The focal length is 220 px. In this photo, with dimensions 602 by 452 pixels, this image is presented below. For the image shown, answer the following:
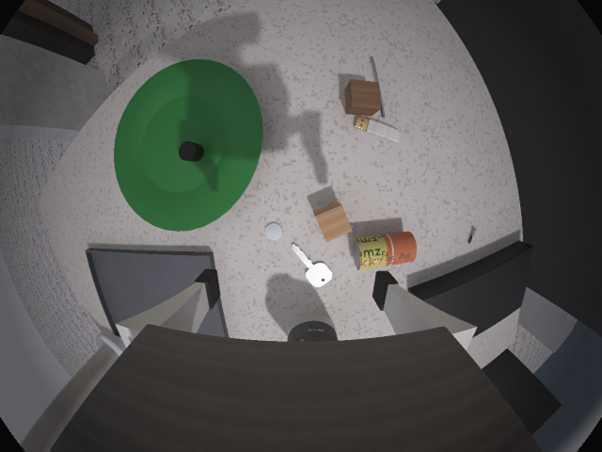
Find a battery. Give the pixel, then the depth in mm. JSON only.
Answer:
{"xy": [384, 250], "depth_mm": 201}

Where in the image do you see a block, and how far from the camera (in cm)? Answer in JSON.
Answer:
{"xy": [332, 221], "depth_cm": 20.0}

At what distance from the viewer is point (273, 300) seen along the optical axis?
246 mm

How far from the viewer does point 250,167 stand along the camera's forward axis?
0.200 m

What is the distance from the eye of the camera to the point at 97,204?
216 mm

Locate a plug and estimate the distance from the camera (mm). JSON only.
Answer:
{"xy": [378, 129], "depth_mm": 199}

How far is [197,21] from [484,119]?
1.431 m

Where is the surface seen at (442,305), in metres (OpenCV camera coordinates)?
(0.170, 0.095, 0.217)

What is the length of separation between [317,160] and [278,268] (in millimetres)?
121

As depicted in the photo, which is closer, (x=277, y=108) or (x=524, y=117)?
(x=277, y=108)

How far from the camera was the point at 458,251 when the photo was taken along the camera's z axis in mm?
238

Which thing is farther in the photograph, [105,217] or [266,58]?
[105,217]

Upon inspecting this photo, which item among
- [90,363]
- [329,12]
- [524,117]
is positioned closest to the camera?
[329,12]

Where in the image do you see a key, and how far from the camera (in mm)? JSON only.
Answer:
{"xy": [314, 269], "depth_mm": 235}

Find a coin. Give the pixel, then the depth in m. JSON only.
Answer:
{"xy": [274, 231], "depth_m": 0.226}

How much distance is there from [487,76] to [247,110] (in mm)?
510

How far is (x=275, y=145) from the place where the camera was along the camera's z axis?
209 millimetres

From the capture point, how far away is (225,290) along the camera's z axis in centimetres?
24.3

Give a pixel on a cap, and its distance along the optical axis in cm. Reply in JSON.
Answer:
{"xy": [191, 152], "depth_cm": 18.4}

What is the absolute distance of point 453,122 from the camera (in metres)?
0.203

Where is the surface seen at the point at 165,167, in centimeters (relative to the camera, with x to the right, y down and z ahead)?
(-14.9, -6.5, 20.6)

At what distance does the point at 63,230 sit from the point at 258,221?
0.364 metres

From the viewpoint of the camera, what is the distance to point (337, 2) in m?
0.168
